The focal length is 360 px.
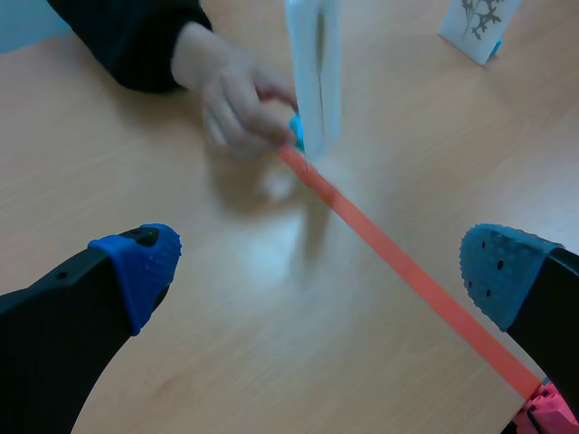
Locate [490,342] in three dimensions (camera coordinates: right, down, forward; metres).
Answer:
(0.156, 0.094, 0.278)

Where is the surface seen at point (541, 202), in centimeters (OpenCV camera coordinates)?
(24.2, -2.1, 34.3)

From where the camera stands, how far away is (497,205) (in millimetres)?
341

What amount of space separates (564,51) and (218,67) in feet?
1.454

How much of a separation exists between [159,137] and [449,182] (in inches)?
12.11

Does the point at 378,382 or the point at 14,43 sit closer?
the point at 378,382

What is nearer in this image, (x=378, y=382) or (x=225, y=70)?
(x=378, y=382)

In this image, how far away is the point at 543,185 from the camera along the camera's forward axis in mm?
352

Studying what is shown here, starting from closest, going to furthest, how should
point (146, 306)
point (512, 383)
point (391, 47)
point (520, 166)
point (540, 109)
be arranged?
point (146, 306) → point (512, 383) → point (520, 166) → point (540, 109) → point (391, 47)

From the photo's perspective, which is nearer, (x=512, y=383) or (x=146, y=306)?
(x=146, y=306)

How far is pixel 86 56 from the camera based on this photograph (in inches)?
17.90

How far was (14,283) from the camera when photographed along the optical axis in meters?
0.305

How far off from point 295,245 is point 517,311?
0.788 ft

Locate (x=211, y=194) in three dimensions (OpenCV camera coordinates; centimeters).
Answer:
(-8.0, -2.9, 34.9)

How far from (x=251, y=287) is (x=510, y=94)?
1.232 feet

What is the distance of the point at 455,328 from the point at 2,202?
0.435m

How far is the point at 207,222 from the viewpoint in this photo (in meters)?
0.334

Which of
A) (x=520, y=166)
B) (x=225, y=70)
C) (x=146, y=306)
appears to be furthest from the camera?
(x=520, y=166)

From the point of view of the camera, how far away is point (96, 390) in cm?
26.3

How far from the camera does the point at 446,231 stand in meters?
0.328

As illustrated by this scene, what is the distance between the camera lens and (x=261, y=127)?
0.302m

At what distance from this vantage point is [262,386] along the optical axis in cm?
26.4

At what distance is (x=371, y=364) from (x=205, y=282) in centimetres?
15.0
